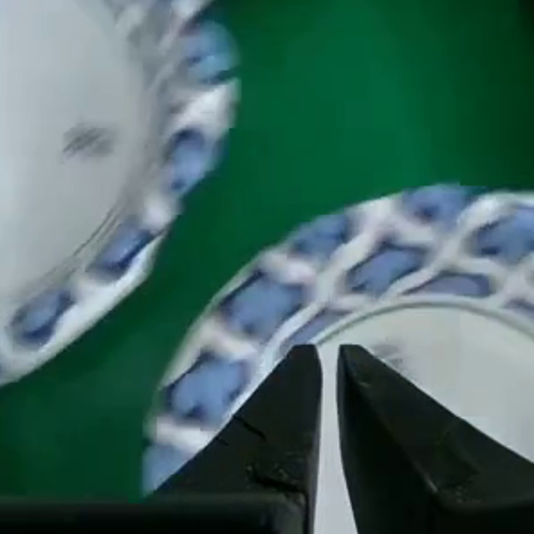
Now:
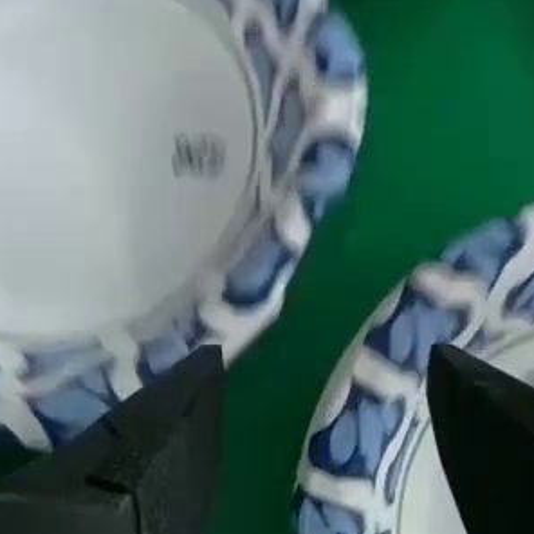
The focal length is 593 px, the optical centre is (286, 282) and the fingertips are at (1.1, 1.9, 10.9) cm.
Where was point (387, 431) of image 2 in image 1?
[229, 388]
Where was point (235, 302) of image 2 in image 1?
[101, 272]
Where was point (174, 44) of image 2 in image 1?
[66, 37]
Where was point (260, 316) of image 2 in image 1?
[122, 284]
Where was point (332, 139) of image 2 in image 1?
[196, 135]
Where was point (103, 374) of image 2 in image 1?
out of view
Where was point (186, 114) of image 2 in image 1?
[74, 102]
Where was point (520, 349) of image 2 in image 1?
[365, 323]
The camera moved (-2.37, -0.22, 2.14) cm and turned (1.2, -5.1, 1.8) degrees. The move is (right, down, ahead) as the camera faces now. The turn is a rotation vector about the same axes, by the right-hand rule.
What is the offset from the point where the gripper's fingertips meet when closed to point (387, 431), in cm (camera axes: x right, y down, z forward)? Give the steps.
In image 1: (229, 388)
Lens distortion: small
Corrected for the turn = (229, 388) rotated by (-1.2, 5.1, -1.8) degrees = (285, 401)
Parallax in x = 285 − 387 = -102 px
Pixels from centre = 285 − 286 = -1 px
Depth = (focal length × move right − pixels from centre × move ahead) ÷ parallax = (593 × (-2.37) − (-1) × 2.14) ÷ (-102) = (-1405.41 − (-2.14)) ÷ (-102) = -1403.27 ÷ (-102) = 13.8 cm
Right of the camera = (x − centre x) × depth ÷ focal length = (387 − 286) × 13.8 ÷ 593 = 2.4 cm
Down from the camera = (y − centre y) × depth ÷ focal length = (431 − 282) × 13.8 ÷ 593 = 3.5 cm
From the fingertips = (right, down, depth) − fingertips = (2.4, 3.5, 13.8) − (1.1, 1.9, 10.9) = (1.3, 1.6, 2.9) cm
Between the fingers? no
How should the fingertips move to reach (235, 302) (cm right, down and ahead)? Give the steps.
In image 1: (101, 272)
Lens distortion: small
Corrected for the turn = (101, 272) rotated by (-1.2, 5.1, -1.8) degrees = (157, 289)
Parallax in x = 157 − 235 = -78 px
Pixels from centre = 157 − 286 = -129 px
Depth = (focal length × move right − pixels from centre × move ahead) ÷ parallax = (593 × (-2.37) − (-129) × 2.14) ÷ (-78) = (-1405.41 − (-276.06)) ÷ (-78) = -1129.35 ÷ (-78) = 14.5 cm
Right of the camera = (x − centre x) × depth ÷ focal length = (235 − 286) × 14.5 ÷ 593 = -1.2 cm
Down from the camera = (y − centre y) × depth ÷ focal length = (302 − 282) × 14.5 ÷ 593 = 0.5 cm
From the fingertips = (right, down, depth) − fingertips = (-1.2, 0.5, 14.5) − (1.1, 1.9, 10.9) = (-2.3, -1.4, 3.6) cm
Between the fingers? no
